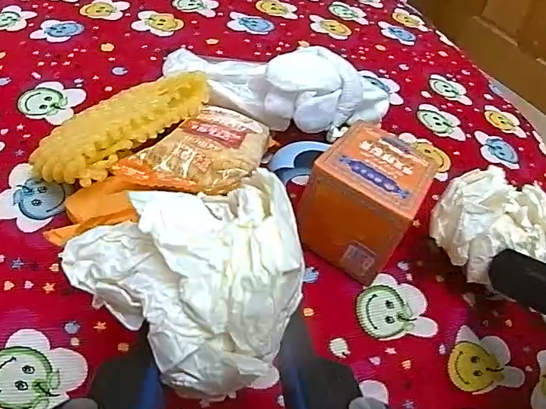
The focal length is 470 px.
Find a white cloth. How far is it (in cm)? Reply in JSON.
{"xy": [212, 270], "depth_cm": 10.3}
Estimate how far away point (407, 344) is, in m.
0.18
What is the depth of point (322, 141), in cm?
25.3
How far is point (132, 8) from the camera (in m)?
0.33
